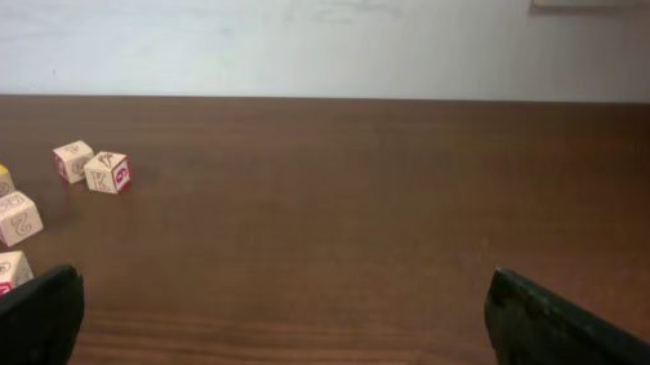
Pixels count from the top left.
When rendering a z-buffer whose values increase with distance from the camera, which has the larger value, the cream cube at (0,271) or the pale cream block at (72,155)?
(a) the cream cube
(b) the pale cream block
(b) the pale cream block
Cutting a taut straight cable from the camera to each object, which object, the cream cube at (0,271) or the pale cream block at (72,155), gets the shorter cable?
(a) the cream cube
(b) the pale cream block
(a) the cream cube
